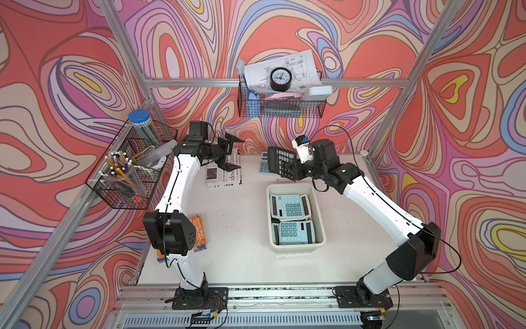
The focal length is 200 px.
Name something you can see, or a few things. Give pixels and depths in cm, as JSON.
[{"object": "clear cup of pens", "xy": [118, 170], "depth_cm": 57.3}, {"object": "black wire side basket", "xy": [127, 176], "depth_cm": 62.6}, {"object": "blue lid pencil jar", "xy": [149, 133], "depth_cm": 75.1}]
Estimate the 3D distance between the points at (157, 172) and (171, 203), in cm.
29.8
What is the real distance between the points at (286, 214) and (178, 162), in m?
0.512
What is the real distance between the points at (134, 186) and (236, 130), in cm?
60.8
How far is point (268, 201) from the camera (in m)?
0.853
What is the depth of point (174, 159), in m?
0.564
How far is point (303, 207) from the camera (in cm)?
90.7
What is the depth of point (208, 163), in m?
0.705
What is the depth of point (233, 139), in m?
0.717
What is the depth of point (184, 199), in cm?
49.8
